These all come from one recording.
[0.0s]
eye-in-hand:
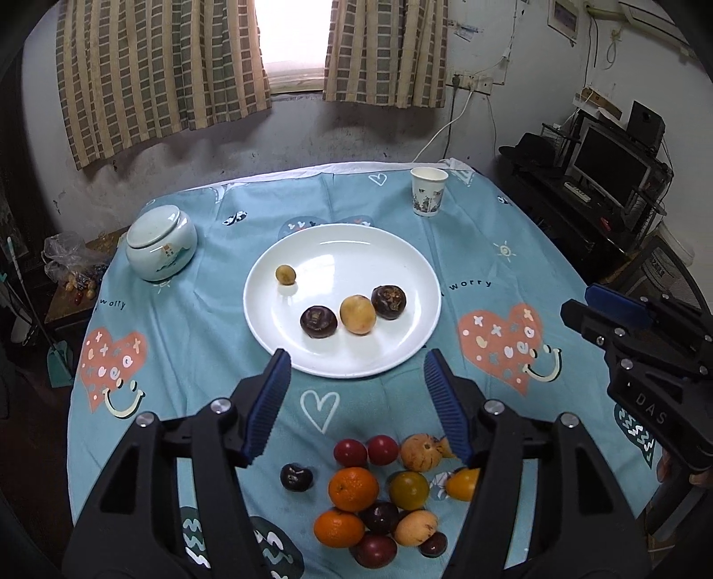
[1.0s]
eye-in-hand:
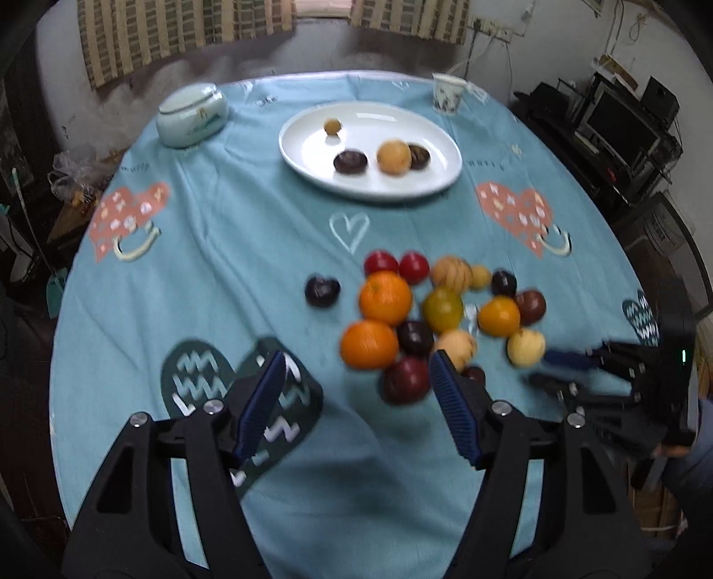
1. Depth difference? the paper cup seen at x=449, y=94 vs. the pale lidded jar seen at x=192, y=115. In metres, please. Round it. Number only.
0.12
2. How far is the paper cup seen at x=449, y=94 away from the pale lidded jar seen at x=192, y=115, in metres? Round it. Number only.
0.48
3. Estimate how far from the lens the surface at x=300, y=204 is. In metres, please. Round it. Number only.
0.30
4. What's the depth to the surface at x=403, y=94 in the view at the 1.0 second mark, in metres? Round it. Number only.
0.50
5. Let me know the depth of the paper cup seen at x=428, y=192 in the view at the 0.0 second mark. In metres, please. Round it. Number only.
0.47
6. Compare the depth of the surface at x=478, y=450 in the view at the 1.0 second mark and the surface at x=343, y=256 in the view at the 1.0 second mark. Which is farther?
surface at x=343, y=256 in the view at the 1.0 second mark
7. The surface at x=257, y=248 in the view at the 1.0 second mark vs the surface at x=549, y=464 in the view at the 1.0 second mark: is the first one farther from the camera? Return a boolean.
true
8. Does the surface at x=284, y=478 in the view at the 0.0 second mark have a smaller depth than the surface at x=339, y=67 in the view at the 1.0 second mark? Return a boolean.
true
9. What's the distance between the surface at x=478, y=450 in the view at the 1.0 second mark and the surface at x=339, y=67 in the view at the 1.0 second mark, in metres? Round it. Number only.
1.24
